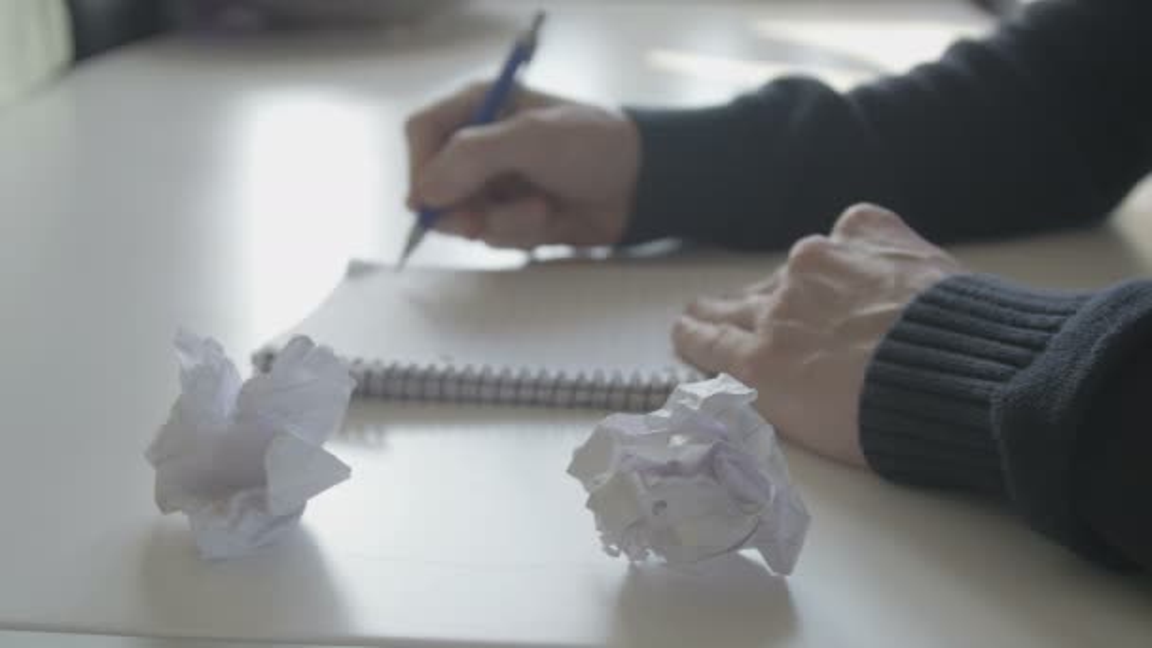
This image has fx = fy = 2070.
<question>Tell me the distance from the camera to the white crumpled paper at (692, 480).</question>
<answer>about 66.7 centimeters</answer>
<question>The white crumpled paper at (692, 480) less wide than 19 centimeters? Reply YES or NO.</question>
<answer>YES</answer>
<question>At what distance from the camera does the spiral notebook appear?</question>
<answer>about 86.1 centimeters</answer>
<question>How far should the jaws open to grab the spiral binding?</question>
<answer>about 1.3 centimeters</answer>
